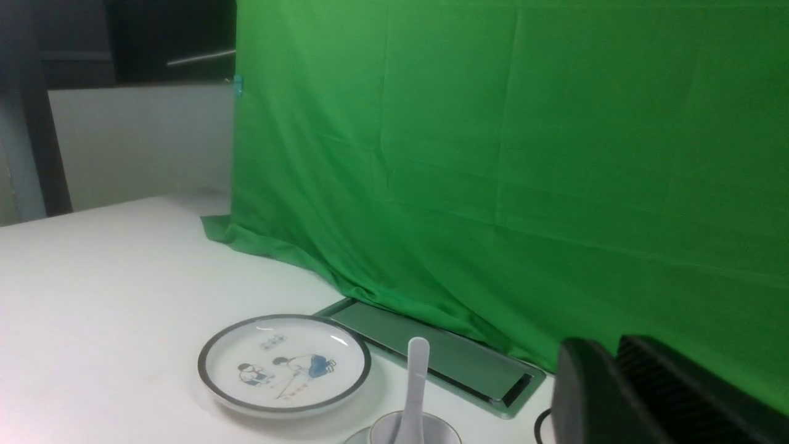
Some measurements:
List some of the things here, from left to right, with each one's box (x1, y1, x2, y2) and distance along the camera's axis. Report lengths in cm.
white plate: [198, 314, 370, 419], 64.8 cm
green cloth: [205, 0, 789, 413], 68.3 cm
green tray: [316, 299, 546, 419], 66.9 cm
white spoon: [394, 337, 430, 444], 46.6 cm

